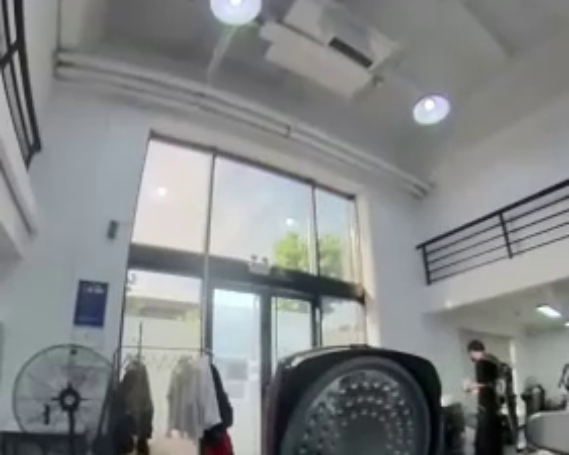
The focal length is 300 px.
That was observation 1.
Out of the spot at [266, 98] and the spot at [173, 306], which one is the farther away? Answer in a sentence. In terms of distance to the camera, between the spot at [266, 98] and the spot at [173, 306] the larger belongs to the spot at [266, 98].
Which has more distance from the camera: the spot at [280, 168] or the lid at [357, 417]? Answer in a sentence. Comparing the spot at [280, 168] and the lid at [357, 417], the more distant object is the spot at [280, 168].
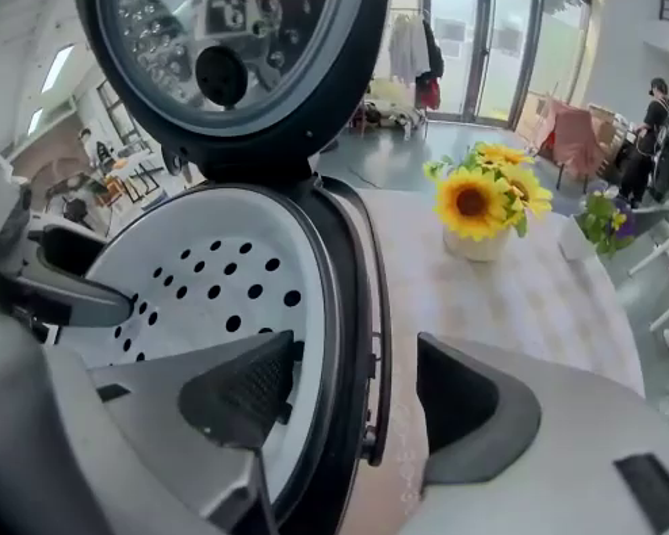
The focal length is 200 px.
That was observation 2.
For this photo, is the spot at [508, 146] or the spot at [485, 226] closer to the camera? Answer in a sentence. Of the two, the spot at [508, 146] and the spot at [485, 226], the one nearest the camera is the spot at [485, 226].
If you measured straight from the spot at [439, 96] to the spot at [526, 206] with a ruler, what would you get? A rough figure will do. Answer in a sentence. The distance separating the spot at [439, 96] and the spot at [526, 206] is roughly 2.7 m.
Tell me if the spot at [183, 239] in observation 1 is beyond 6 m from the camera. no
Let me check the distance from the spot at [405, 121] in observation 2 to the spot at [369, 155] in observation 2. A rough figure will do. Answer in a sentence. The real-world distance between the spot at [405, 121] in observation 2 and the spot at [369, 155] in observation 2 is approximately 0.8 m.
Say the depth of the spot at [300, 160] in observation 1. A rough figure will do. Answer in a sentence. The spot at [300, 160] in observation 1 has a depth from the camera of 4.9 m.
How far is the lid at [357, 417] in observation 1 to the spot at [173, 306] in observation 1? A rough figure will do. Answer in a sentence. The direct distance between the lid at [357, 417] in observation 1 and the spot at [173, 306] in observation 1 works out to 3.3 m.
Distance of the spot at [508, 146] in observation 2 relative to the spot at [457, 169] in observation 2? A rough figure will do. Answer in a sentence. A string stretched from the spot at [457, 169] in observation 2 to the spot at [508, 146] in observation 2 would measure 2.9 m.
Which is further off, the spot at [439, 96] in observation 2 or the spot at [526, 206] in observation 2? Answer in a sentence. Of the spot at [439, 96] in observation 2 and the spot at [526, 206] in observation 2, the more remote from the camera is the spot at [439, 96] in observation 2.
